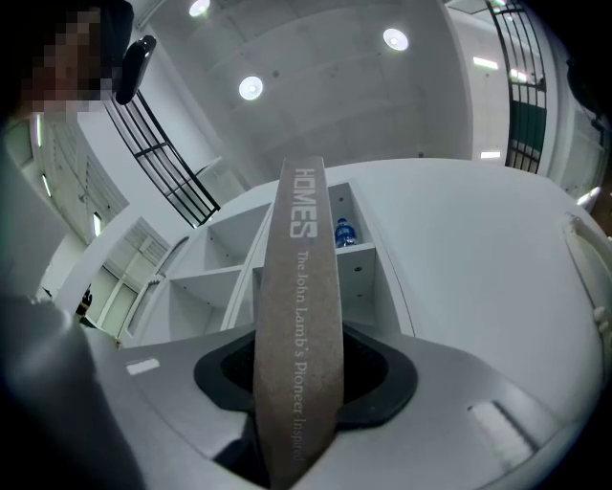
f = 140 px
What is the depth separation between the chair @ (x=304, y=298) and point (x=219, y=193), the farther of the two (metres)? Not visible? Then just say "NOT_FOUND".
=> NOT_FOUND
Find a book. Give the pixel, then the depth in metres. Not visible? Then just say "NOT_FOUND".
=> (x=298, y=324), 0.07m
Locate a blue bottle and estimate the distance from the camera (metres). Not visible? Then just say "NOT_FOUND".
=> (x=345, y=233), 0.43m
